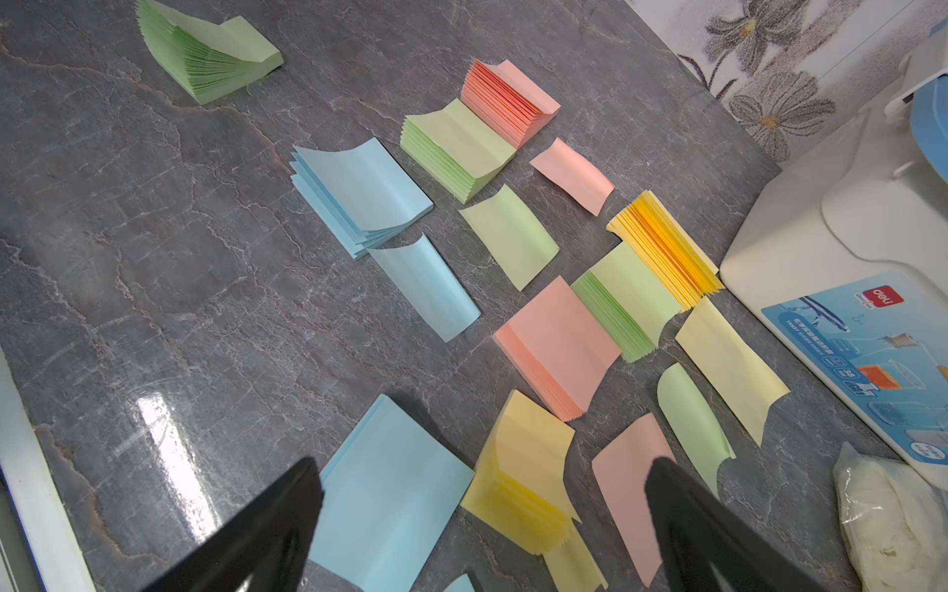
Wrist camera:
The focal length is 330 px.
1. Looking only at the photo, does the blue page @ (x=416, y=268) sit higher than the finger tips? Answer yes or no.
yes
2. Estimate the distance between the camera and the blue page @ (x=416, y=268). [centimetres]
26.9 cm
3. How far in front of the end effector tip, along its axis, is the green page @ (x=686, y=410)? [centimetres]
14.4 cm
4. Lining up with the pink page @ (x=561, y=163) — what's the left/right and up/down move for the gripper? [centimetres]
7.8 cm to the right / 4.0 cm up
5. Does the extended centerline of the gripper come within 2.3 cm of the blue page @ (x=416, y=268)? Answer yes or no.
no
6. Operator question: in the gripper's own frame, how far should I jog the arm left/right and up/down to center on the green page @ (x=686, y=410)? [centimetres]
16.7 cm to the right / 12.1 cm down
